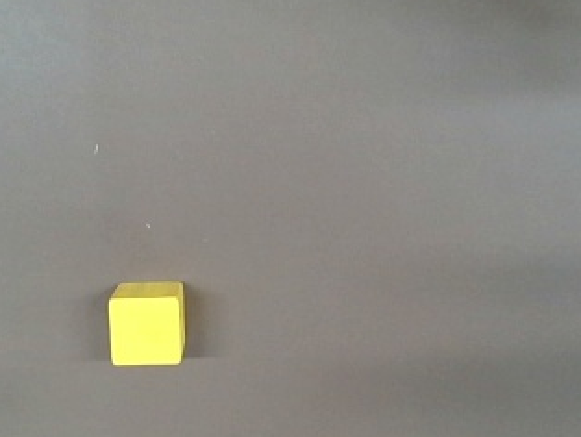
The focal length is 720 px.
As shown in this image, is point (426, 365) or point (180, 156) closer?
point (180, 156)

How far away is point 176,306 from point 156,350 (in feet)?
0.118

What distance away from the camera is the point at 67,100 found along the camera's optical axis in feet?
1.686

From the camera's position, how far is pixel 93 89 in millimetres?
514

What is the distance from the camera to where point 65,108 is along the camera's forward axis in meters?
0.514

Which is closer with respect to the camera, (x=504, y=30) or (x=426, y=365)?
(x=504, y=30)

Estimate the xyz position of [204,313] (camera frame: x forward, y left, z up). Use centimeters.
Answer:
(54.5, 6.7, -7.4)

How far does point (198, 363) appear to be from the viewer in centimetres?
55.0

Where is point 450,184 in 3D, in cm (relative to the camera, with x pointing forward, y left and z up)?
(54.3, -11.7, 2.4)

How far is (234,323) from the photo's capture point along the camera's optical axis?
547mm

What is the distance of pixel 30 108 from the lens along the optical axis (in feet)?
1.681

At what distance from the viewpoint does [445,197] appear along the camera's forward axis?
0.544m

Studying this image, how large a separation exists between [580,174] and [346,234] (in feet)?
0.579

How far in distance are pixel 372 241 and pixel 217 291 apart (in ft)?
0.404

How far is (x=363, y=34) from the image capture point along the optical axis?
52.2 cm

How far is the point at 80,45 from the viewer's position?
50.9 cm

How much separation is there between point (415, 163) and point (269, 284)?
0.140m

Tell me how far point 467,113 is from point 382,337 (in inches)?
7.01

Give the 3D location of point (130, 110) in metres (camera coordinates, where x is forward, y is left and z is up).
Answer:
(0.518, 0.116, 0.078)

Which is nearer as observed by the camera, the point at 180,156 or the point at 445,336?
the point at 180,156

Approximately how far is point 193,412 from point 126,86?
0.255 m
